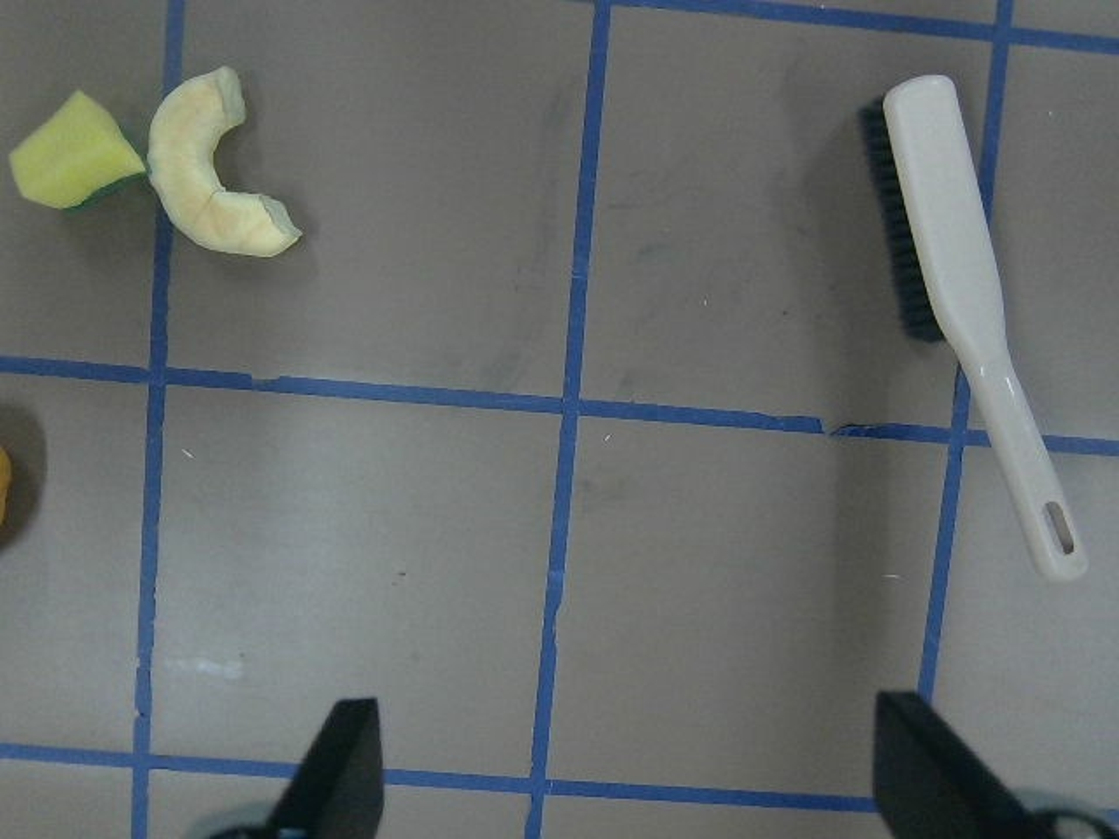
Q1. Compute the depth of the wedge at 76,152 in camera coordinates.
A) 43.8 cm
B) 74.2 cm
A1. A) 43.8 cm

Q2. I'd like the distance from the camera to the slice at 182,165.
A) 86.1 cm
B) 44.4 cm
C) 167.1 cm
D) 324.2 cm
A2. B) 44.4 cm

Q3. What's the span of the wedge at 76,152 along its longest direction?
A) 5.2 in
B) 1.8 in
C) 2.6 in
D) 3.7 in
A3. C) 2.6 in

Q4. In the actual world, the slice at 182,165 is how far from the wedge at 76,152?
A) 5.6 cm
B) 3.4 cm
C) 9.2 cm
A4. A) 5.6 cm

